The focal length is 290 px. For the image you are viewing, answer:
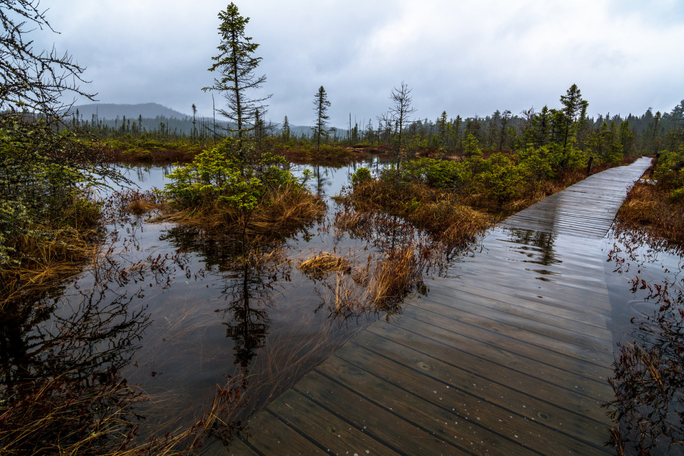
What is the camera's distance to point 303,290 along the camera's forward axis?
17.8 ft

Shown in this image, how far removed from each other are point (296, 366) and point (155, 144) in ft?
148

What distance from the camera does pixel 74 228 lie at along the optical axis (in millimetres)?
7649

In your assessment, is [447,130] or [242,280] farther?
[447,130]

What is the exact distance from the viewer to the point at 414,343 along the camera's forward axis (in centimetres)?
328

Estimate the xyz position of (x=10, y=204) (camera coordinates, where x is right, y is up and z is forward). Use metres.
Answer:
(-4.78, 0.34, 4.26)

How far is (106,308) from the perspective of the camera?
4.67m

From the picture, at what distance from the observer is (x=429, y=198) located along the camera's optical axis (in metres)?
11.5

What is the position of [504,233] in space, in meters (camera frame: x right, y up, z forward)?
(4.34, -0.16, 7.75)

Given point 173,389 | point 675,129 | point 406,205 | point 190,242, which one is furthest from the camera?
point 675,129

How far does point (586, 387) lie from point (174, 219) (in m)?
11.0

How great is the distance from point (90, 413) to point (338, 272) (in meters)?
4.05

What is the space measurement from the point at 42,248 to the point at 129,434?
568cm

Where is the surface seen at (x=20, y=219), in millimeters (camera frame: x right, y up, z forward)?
(-4731, 124, 4337)

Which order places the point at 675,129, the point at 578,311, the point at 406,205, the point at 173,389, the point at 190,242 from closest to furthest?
the point at 173,389 < the point at 578,311 < the point at 190,242 < the point at 406,205 < the point at 675,129

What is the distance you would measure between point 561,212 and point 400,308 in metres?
9.36

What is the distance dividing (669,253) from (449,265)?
584 cm

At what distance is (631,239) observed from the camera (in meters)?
7.56

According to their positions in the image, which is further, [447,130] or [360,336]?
[447,130]

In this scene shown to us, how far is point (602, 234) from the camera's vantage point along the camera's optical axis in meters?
7.85

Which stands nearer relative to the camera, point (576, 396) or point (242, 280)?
point (576, 396)

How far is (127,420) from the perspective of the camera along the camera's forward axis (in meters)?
2.68

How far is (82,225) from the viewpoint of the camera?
810 cm
